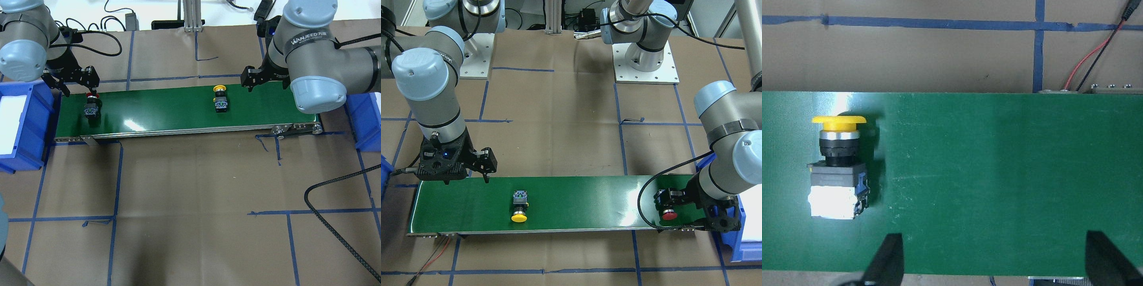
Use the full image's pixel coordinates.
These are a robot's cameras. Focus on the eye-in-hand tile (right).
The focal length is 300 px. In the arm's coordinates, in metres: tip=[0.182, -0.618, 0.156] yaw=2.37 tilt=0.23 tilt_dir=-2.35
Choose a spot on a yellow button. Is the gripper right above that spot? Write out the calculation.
Yellow button: pixel (837, 169)
Going straight down, the gripper lands at: (986, 213)
Offset right in the picture ≈ -0.115 m
Offset up in the picture ≈ 0.039 m
Picture right, in the arm's axes = (cos(yaw), sin(yaw)) = (cos(2.37), sin(2.37)) = (-0.717, 0.697)
Picture up, in the arm's axes = (-sin(yaw), cos(yaw)) = (-0.697, -0.717)
Move = offset right × picture right + offset up × picture up = -0.115 × (-0.717, 0.697) + 0.039 × (-0.697, -0.717) = (0.055, -0.108) m
Target = tip + move = (0.182, -0.618) + (0.055, -0.108) = (0.237, -0.726) m
Distance to move = √(0.055² + (-0.108)²) = 0.121 m
Lined up (within 0.02 m)? 0.121 ≥ 0.02, so no
